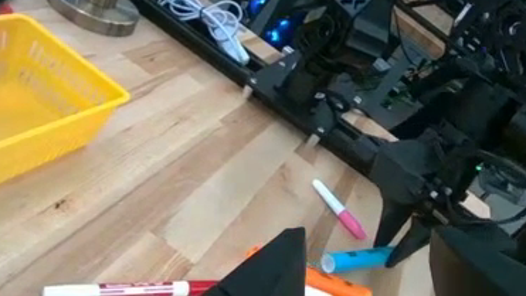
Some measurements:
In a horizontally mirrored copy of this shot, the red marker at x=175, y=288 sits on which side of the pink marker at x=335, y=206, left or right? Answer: right
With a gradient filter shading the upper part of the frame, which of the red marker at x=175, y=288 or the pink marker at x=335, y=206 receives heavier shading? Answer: the pink marker
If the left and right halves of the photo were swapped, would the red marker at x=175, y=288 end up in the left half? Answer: no
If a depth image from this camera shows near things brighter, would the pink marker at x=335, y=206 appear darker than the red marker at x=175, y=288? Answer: yes
